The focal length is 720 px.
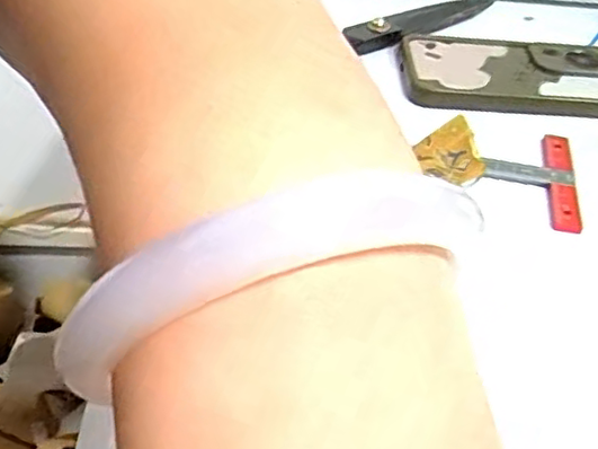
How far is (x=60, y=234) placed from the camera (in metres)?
0.82

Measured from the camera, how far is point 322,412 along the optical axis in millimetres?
111

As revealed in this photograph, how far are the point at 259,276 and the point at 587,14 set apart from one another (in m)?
0.57

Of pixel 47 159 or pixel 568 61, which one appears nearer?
pixel 568 61

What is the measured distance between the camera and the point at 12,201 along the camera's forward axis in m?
0.80

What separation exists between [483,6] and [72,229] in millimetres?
508

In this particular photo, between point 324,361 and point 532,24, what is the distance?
53.9 centimetres

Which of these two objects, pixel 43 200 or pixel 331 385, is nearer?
pixel 331 385

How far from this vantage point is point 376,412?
0.374ft

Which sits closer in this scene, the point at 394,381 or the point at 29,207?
the point at 394,381

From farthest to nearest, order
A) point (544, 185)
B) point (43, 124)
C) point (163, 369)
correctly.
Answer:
point (43, 124) → point (544, 185) → point (163, 369)

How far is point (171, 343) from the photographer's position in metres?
0.11

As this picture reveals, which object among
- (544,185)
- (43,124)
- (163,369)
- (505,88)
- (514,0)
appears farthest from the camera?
(43,124)

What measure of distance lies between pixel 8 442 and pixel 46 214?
0.24 m

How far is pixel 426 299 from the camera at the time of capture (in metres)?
0.12

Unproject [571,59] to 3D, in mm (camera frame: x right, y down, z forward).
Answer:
(188, -114, 489)

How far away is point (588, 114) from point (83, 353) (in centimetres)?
41.9

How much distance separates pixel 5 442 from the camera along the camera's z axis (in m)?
0.72

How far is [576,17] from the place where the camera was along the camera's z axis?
1.949ft

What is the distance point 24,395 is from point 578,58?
2.068 ft

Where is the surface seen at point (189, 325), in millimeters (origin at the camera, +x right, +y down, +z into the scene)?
(-17, 16, 112)

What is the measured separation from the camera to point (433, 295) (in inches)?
4.84

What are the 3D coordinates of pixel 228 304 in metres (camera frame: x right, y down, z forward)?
(-0.011, 0.012, 0.111)
